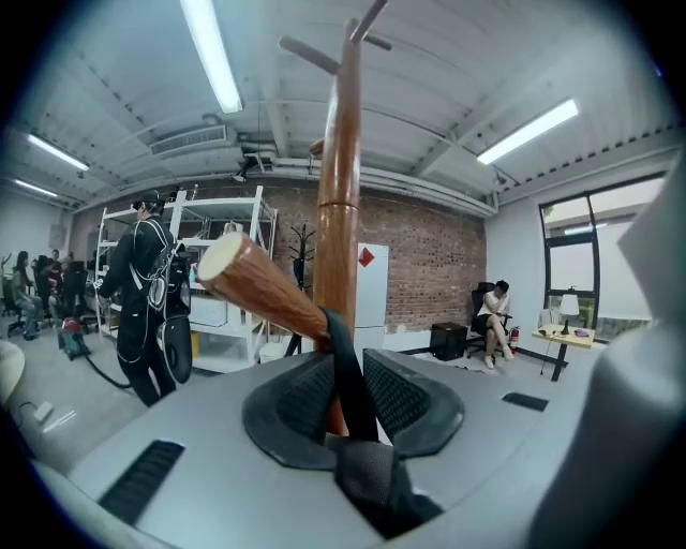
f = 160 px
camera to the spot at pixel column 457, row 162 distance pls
1626 mm
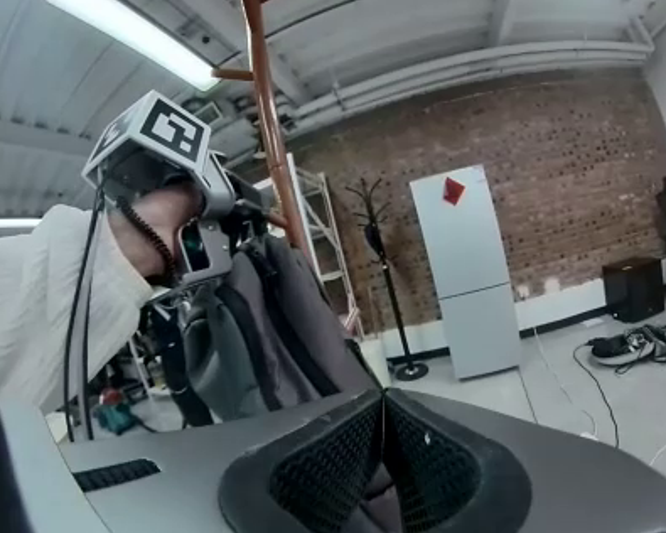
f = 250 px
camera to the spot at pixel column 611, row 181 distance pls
1336 mm
